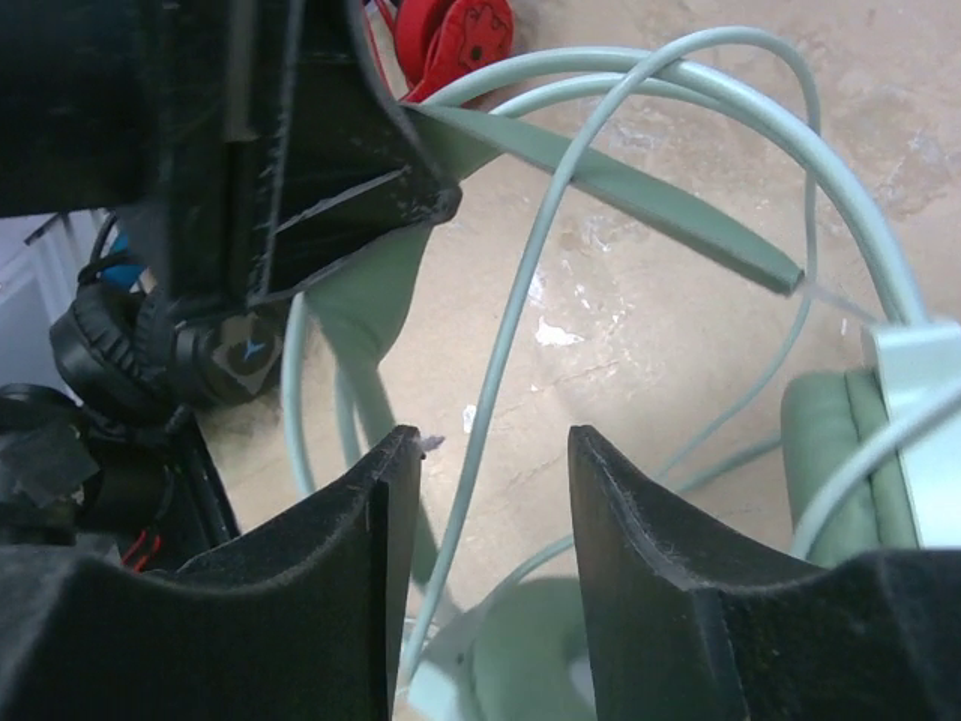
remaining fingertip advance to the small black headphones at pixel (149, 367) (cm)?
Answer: 16.2 centimetres
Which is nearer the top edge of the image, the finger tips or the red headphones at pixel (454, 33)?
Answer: The red headphones at pixel (454, 33)
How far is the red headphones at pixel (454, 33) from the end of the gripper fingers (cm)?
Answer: 33.7 centimetres
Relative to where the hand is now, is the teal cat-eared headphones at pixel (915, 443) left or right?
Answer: Right
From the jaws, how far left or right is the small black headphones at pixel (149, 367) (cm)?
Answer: 20.8 centimetres to the left
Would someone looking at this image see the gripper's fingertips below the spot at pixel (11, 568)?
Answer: No
